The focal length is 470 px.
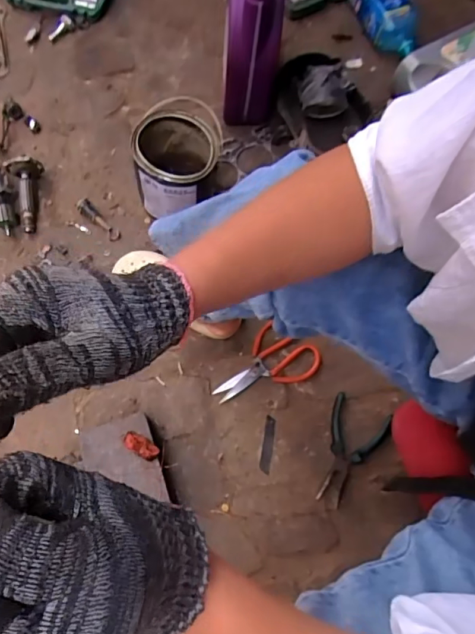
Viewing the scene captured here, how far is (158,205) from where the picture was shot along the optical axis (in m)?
0.852

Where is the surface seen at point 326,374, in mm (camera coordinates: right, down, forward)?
(149, 104, 867)

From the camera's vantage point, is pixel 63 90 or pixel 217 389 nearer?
pixel 217 389

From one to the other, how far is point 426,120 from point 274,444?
0.619 metres

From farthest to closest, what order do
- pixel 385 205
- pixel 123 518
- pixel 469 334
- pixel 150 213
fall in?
1. pixel 150 213
2. pixel 469 334
3. pixel 385 205
4. pixel 123 518

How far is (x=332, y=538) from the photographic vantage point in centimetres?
77.3

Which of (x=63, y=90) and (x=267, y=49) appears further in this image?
(x=63, y=90)

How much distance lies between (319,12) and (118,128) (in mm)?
529

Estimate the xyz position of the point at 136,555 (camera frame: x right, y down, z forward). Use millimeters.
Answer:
(-41, 94, 176)

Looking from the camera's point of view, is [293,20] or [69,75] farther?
[293,20]

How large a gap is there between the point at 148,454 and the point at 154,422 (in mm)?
81

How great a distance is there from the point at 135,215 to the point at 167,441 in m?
0.443

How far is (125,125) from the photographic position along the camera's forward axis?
971mm

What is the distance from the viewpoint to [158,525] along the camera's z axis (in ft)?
0.682

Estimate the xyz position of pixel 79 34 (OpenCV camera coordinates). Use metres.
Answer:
(-0.350, -0.609, 0.998)

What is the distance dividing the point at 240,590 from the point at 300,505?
0.578 meters

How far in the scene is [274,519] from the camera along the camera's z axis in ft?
2.507

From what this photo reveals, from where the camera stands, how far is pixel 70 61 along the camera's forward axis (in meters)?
0.993

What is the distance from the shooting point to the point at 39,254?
2.813ft

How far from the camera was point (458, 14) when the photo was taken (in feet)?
3.797

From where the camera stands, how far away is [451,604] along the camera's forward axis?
35.6 centimetres

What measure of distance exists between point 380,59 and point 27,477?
1.156m

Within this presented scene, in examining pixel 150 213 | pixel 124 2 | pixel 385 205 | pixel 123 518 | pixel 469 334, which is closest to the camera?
pixel 123 518
